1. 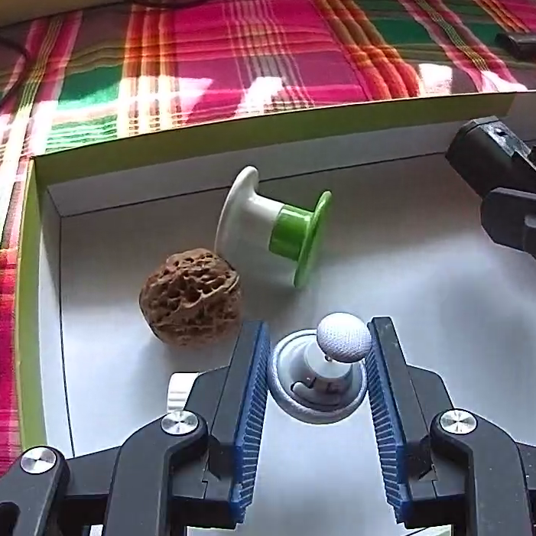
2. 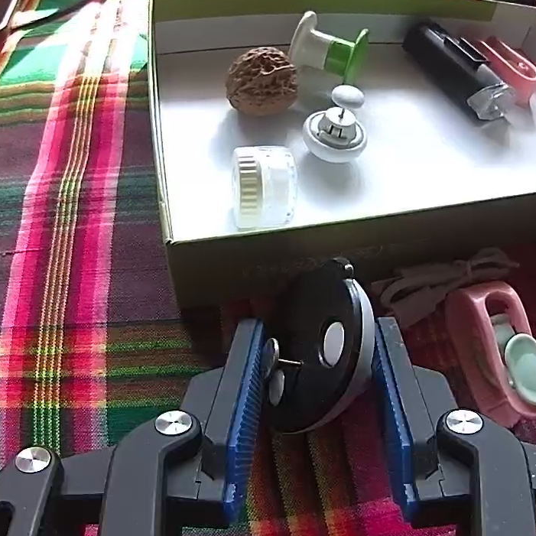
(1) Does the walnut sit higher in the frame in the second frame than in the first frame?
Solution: Yes.
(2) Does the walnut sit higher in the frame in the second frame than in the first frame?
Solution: Yes.
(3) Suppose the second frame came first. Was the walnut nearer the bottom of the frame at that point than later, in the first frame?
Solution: No.
